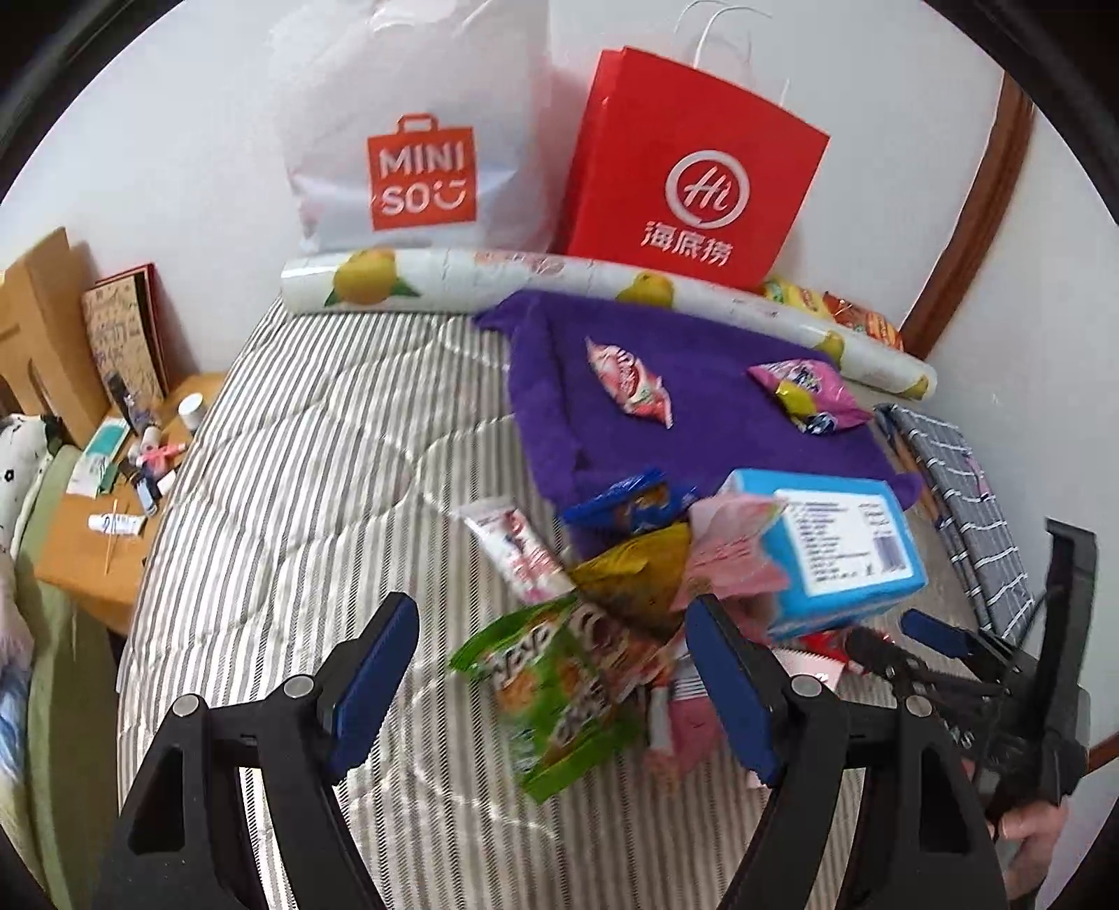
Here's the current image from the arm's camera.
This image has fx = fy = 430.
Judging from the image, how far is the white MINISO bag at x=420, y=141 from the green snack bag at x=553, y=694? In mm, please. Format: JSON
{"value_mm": 372}

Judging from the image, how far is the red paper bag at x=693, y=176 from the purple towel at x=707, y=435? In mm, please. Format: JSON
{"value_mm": 245}

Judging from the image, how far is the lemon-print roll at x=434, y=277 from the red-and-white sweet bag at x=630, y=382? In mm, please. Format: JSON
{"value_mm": 181}

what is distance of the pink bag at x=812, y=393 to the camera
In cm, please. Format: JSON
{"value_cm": 32.2}

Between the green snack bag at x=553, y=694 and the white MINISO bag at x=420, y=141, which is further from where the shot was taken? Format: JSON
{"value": "white MINISO bag"}

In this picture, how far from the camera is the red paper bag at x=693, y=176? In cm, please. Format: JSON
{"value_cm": 30.3}

